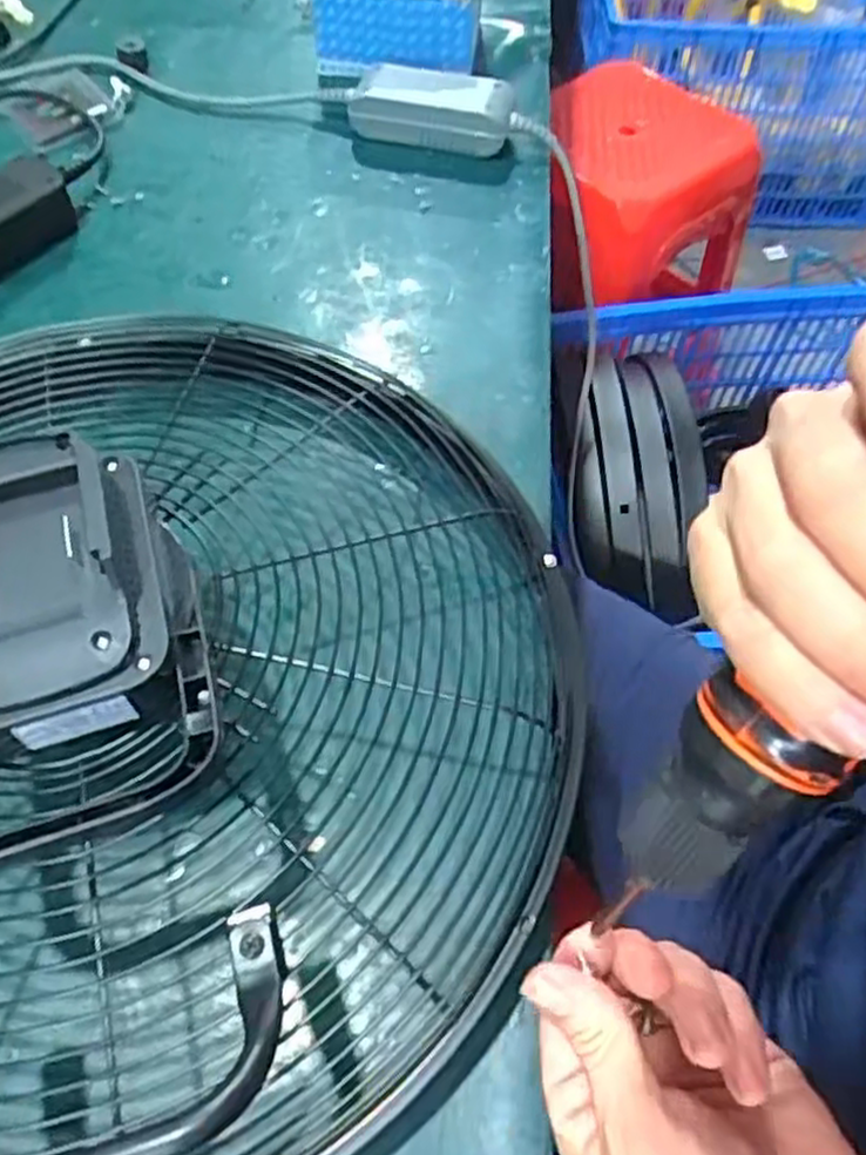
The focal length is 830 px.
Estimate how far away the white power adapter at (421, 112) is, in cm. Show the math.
Opposite edges: (348, 96), (511, 123)
Actual size ≈ 13.1 cm
Size in the image = √((511 − 348)² + (123 − 96)²) = 165 px
Distance from the camera = focal length × actual size / size in the image = 830 × 13.1 / 165 = 65.9 cm
